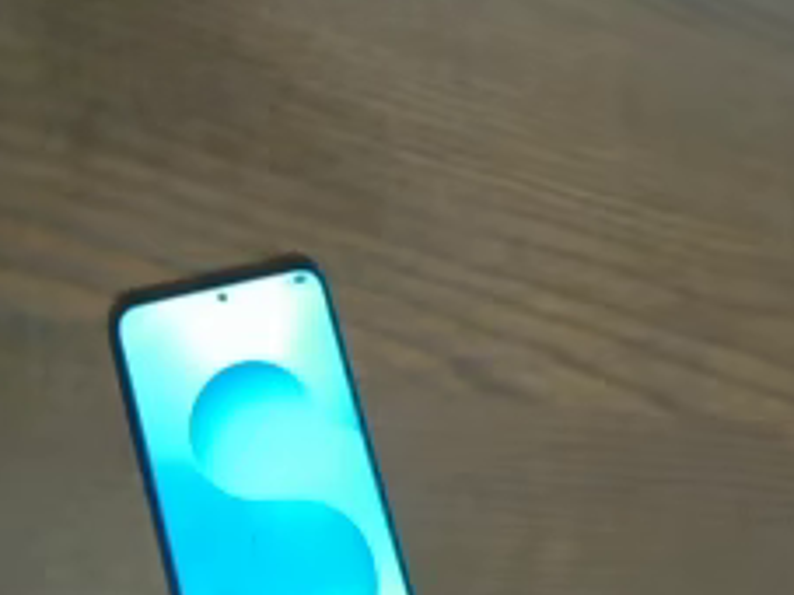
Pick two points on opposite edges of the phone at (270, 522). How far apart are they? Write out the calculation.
True span ≈ 7.4 cm
Opposite edges: (163, 549), (383, 494)
Apparent span = sqrt((383 - 163)^2 + (549 - 494)^2) = 227 px
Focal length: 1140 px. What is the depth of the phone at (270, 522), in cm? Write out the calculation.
Depth = focal length * true span / apparent span = 1140 * 7.4 / 227 = 37.2 cm
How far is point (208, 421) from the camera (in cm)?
37.0
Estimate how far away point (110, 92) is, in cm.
39.9
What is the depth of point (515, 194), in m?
0.469
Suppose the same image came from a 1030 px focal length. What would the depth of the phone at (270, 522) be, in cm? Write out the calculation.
Depth = focal length * true span / apparent span = 1030 * 7.4 / 227 = 33.6 cm
